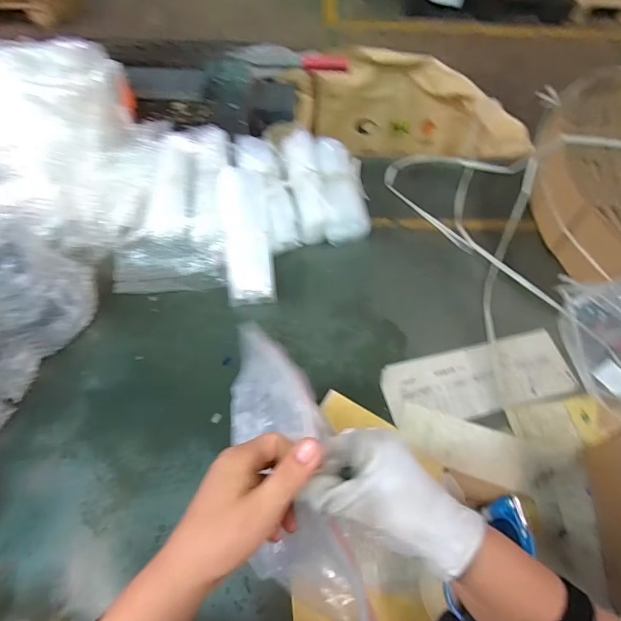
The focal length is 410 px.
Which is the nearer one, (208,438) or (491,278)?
(208,438)

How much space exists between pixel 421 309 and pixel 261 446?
436 millimetres

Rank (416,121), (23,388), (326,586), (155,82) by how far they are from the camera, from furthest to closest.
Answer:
(416,121) → (155,82) → (23,388) → (326,586)

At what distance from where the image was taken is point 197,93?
1.01 metres

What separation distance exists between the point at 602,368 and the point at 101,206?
33.89 inches

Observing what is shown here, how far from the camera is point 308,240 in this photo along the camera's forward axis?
2.508 ft

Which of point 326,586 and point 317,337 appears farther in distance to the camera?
point 317,337

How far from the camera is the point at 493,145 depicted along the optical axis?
1109 millimetres

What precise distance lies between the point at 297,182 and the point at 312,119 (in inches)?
23.90

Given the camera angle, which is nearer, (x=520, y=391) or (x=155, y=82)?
(x=520, y=391)

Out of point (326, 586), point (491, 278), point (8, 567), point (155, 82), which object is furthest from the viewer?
point (155, 82)

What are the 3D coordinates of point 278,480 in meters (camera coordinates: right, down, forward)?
(-0.022, 0.114, 0.278)

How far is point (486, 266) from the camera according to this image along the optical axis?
0.73 metres

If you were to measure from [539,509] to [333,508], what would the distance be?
0.40m

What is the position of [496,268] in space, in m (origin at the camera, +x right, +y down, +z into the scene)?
(0.328, -0.073, 0.731)

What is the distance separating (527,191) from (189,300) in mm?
664

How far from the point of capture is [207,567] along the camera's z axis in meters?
0.26

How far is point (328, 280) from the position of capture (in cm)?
73.7

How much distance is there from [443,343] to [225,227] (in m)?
0.42

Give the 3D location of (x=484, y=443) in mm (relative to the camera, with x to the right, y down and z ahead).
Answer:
(247, 189, 590)

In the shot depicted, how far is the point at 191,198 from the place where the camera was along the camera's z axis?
76.6 cm

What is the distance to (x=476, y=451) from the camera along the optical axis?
584 mm

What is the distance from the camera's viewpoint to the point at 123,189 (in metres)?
0.73
